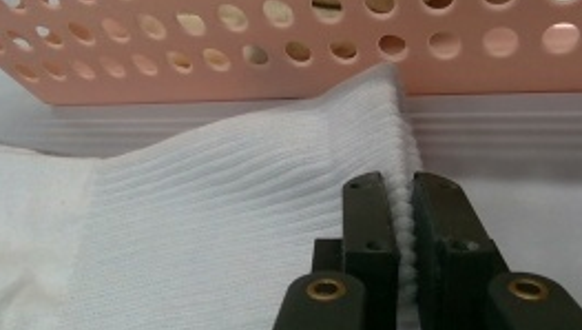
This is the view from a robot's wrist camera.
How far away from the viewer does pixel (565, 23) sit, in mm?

I'd estimate 111 millimeters.

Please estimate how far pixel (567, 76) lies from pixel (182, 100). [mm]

Roughly 135 millimeters.

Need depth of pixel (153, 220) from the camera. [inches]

Around 5.8 inches.

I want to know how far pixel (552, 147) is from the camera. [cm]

It's about 12.3 centimeters away.

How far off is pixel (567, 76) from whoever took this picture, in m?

Close to 0.125 meters.

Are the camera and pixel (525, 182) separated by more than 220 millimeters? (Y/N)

N

